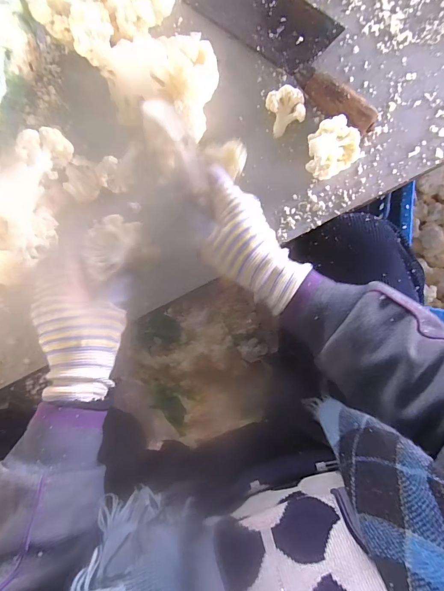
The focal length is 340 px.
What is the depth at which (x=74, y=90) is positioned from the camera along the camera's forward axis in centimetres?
39.1

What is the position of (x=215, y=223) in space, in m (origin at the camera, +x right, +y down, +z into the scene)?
(-0.006, -0.062, 0.295)

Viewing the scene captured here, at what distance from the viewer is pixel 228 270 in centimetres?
30.0

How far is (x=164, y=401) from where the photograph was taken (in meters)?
0.57

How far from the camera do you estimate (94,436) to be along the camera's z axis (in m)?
0.28

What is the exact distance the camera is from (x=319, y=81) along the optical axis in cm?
36.3

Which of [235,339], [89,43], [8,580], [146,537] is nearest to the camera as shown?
[146,537]

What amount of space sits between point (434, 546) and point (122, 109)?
0.43 metres

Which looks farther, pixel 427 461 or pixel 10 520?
pixel 10 520

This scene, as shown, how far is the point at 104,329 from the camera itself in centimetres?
28.4

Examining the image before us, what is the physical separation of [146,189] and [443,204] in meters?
0.50

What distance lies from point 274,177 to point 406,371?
240 millimetres

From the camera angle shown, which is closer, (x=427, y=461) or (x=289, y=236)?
(x=427, y=461)

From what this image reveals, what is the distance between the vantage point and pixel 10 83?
33.6 centimetres

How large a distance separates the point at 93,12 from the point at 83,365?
0.35 m

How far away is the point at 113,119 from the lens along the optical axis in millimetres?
387

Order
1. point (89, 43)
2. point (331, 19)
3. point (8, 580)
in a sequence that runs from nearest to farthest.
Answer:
point (8, 580) < point (89, 43) < point (331, 19)

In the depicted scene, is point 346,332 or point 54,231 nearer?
point 346,332

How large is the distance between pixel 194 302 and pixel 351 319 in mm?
373

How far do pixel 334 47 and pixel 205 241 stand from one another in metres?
0.30

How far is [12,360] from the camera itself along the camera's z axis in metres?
0.36

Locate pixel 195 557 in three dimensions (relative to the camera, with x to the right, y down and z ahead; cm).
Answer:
(-1.4, 14.2, 18.5)

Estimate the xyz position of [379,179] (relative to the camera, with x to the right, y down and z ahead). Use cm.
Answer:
(17.5, -12.9, 38.1)
